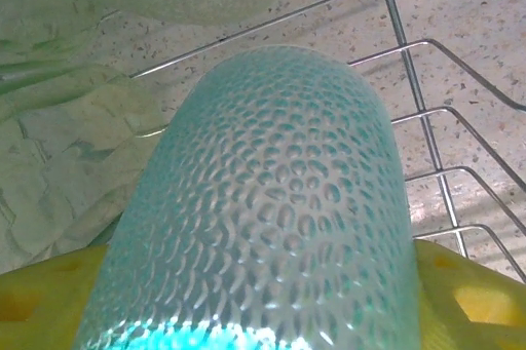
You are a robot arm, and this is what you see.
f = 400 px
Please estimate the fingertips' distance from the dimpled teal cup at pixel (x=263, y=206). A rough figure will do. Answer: The gap is 4 centimetres.
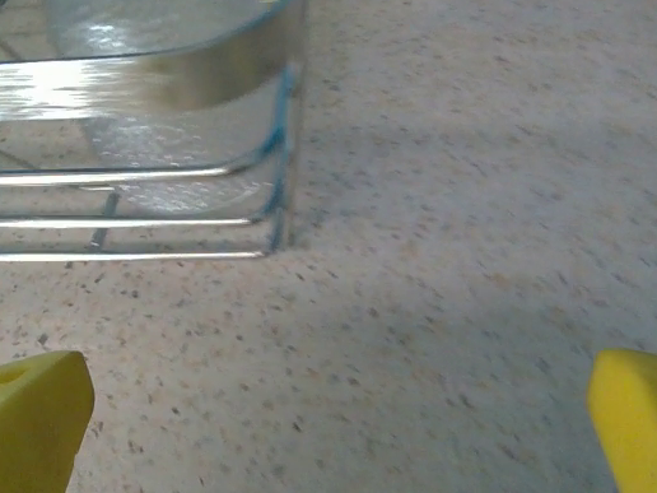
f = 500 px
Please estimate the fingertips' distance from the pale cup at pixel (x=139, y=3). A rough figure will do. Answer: The gap is 10 centimetres.
